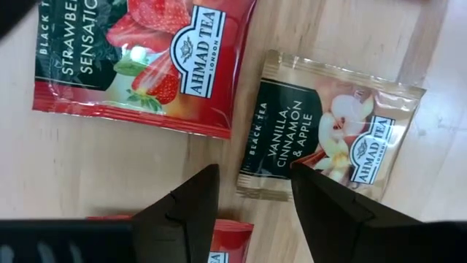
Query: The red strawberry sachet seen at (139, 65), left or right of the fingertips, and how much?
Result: 4.6cm left
